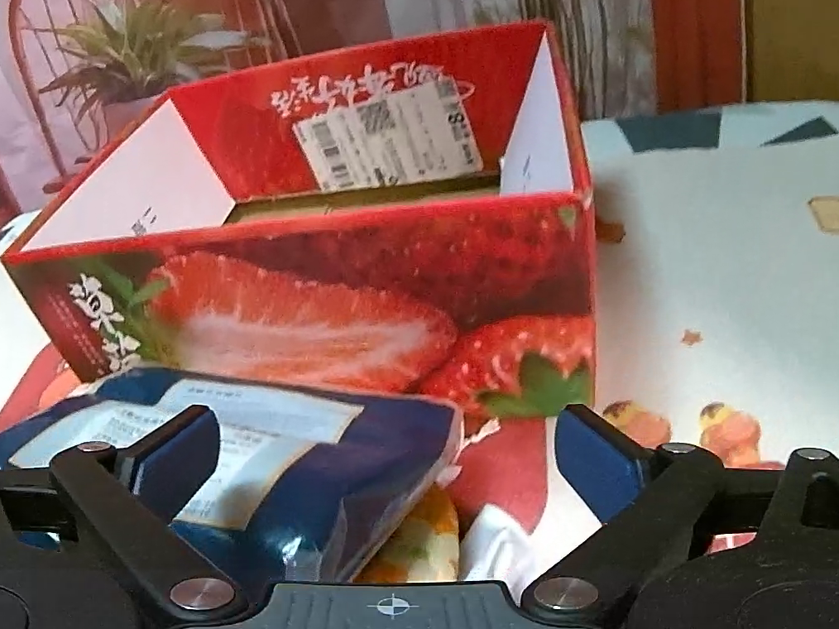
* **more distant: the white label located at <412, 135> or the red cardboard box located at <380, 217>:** the white label
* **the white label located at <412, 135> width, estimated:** 71mm
